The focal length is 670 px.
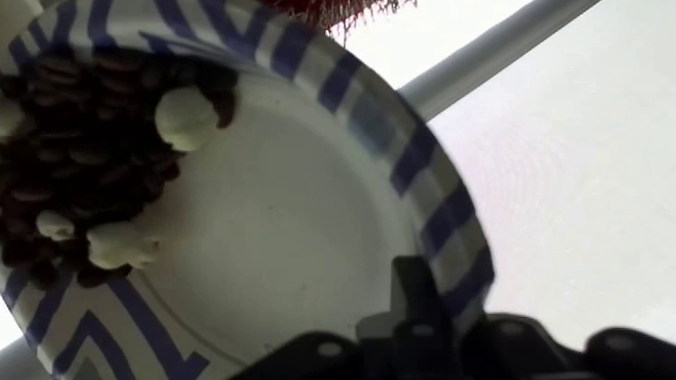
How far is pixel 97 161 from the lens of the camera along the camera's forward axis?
184 millimetres

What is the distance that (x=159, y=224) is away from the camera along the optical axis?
0.21 metres

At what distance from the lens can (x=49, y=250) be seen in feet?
0.66

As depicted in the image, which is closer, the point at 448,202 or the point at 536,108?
the point at 448,202

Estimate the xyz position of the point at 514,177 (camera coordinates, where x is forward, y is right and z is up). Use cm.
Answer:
(60.4, 15.6, 1.0)

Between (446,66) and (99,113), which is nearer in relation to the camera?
(99,113)

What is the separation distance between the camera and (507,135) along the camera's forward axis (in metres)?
0.63

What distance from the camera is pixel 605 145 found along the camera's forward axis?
0.62 metres

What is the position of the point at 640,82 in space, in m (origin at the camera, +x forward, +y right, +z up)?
(0.671, 0.293, 0.104)

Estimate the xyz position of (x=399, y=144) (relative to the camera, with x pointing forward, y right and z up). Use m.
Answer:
(0.135, 0.012, 0.009)

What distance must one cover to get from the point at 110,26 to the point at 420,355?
0.10m

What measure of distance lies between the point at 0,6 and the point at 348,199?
4.74 inches

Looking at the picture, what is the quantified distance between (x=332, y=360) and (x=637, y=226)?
52.2cm

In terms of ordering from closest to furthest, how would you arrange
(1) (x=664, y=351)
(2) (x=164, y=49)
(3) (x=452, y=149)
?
(1) (x=664, y=351) → (2) (x=164, y=49) → (3) (x=452, y=149)

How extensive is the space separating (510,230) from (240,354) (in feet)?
1.31

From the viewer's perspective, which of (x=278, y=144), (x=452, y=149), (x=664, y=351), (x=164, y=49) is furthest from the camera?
(x=452, y=149)

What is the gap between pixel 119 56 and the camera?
0.16 meters

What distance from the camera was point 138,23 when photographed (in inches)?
5.73

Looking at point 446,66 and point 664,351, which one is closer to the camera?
point 664,351

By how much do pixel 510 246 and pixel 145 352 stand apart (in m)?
0.41

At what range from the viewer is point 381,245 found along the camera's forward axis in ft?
0.58

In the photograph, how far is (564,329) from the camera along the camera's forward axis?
20.44 inches

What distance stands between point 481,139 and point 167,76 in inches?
19.32
